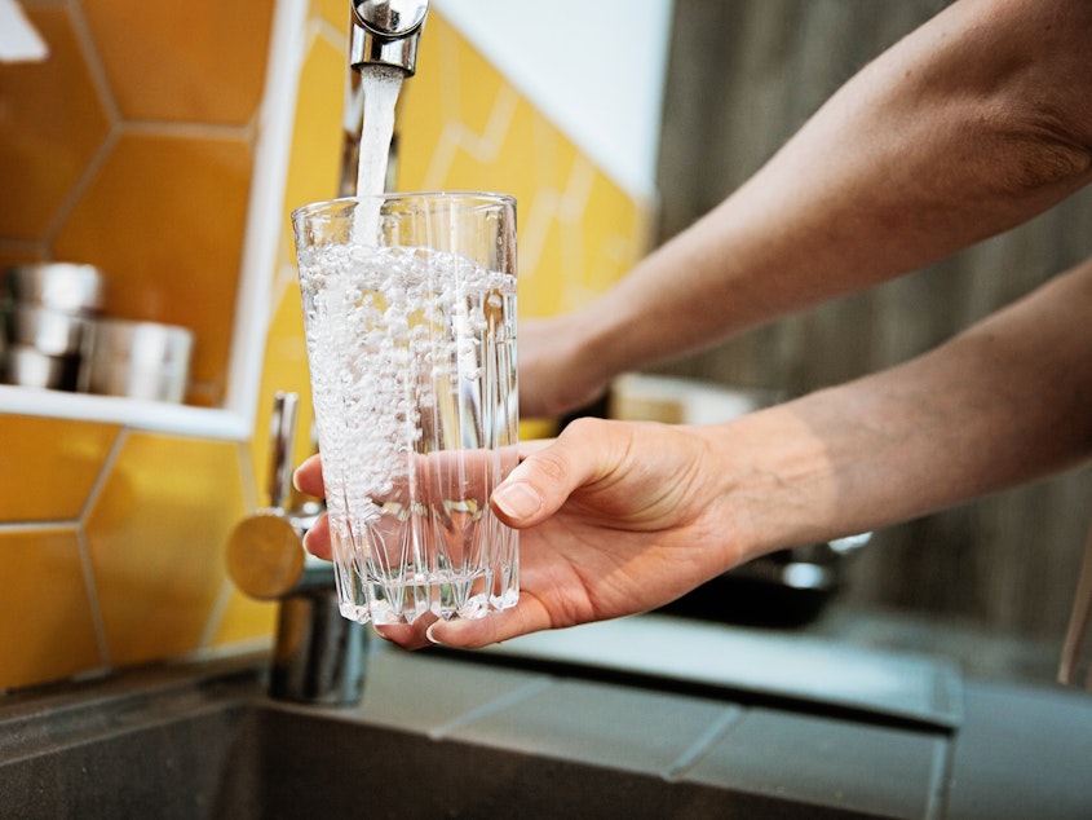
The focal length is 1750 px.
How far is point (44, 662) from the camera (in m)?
0.775
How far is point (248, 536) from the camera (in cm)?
80.3
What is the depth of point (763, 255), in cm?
81.7
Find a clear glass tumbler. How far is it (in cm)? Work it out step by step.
Position in the image: (412, 395)
Opposite edges: (405, 197), (424, 612)
Size in pixels = sqrt((424 - 405)^2 + (612 - 197)^2) = 415 px
True size: about 14.8 cm
Depth = focal length * true size / size in pixels = 1750 * 14.8 / 415 = 62.4 cm
